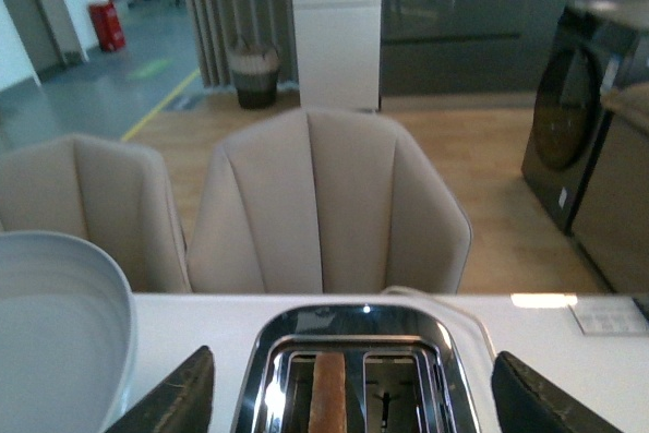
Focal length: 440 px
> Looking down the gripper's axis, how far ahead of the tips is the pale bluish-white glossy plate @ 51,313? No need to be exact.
10 cm
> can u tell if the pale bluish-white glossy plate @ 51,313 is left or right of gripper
Left
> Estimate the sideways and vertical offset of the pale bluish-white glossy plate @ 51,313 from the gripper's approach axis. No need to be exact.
Left 14 cm, down 6 cm
